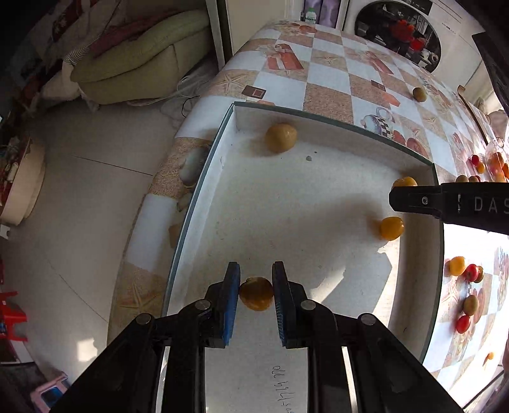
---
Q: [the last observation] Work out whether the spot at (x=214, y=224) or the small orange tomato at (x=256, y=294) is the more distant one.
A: The spot at (x=214, y=224).
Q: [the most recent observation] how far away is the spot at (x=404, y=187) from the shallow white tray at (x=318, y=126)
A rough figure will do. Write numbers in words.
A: Nine centimetres.
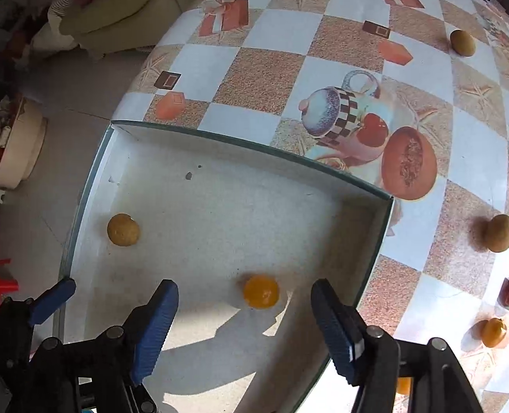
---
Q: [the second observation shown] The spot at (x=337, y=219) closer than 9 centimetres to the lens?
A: No.
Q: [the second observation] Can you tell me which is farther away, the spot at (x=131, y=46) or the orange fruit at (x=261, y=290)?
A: The spot at (x=131, y=46).
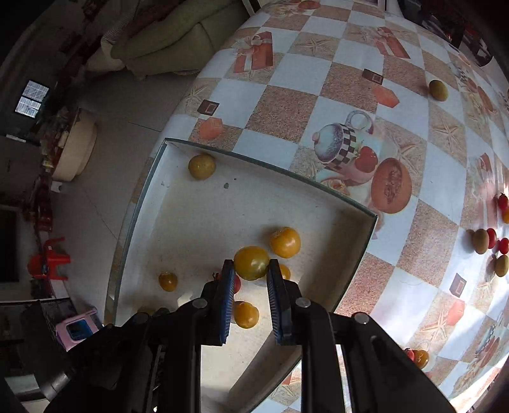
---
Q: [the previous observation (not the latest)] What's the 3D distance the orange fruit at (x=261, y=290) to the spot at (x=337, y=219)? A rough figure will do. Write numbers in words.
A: Six centimetres.
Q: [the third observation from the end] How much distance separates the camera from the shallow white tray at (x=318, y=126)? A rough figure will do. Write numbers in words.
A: Fifteen centimetres.
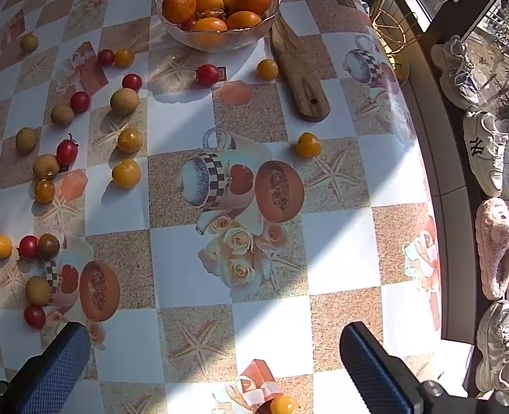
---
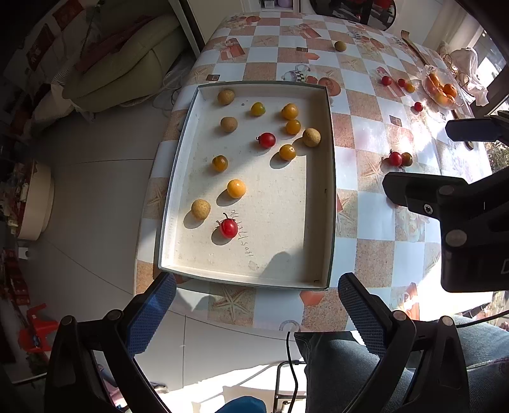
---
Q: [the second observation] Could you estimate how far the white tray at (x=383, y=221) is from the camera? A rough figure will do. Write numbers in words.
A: Eleven centimetres.
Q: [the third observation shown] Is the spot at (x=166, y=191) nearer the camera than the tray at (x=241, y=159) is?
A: No.
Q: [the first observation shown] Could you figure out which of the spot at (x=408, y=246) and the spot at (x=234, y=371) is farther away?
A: The spot at (x=408, y=246).
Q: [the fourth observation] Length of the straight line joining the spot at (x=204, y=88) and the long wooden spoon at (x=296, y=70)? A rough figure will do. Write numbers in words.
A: Nine centimetres.
